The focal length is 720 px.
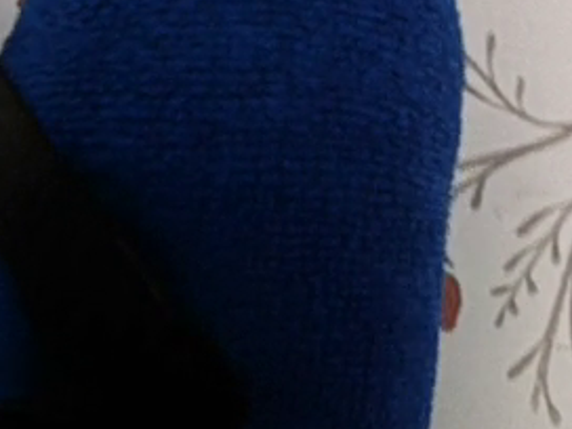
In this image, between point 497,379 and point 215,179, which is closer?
point 215,179

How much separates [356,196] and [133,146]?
0.079ft

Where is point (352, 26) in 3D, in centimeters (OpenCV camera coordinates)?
(0.8, -2.1, 7.7)

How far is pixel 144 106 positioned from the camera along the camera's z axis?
74 millimetres

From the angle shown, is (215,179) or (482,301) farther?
(482,301)

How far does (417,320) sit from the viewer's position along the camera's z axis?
0.08 m

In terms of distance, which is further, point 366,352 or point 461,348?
point 461,348

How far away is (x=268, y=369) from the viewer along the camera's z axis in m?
0.07

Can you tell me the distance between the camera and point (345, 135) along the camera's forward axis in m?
0.08

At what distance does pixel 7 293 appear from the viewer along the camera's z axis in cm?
6.9

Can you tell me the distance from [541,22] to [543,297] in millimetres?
42

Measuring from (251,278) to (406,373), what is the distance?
0.02m

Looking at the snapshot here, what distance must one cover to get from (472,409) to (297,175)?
0.05 meters

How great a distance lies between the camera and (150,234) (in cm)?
7.3

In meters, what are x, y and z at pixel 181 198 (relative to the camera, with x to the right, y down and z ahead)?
(-0.011, -0.002, 0.073)

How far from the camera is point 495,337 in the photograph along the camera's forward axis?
0.336 ft

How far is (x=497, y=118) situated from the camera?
10.7 centimetres

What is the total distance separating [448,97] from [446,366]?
42 mm

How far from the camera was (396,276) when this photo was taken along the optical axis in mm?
78

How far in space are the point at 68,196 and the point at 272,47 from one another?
2.9 cm

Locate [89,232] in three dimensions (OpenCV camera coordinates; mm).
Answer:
(-17, 1, 60)
